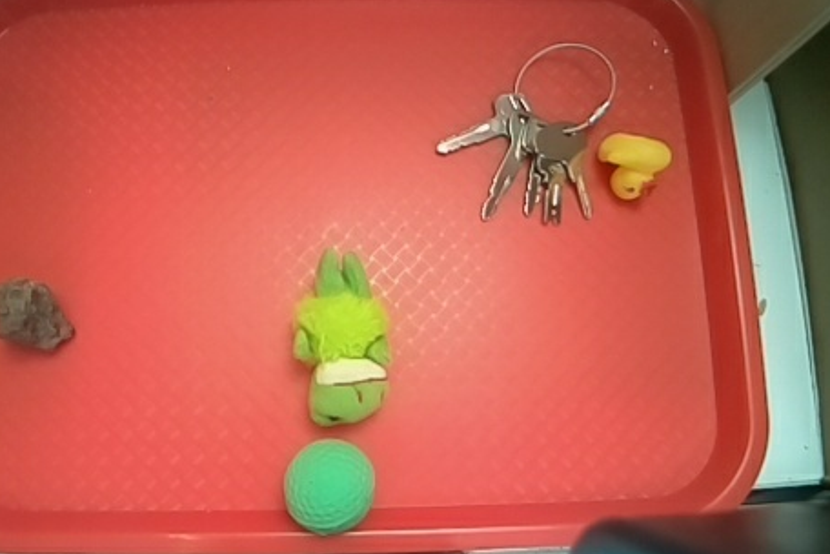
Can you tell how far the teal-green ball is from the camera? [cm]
25.5
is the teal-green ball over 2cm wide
yes
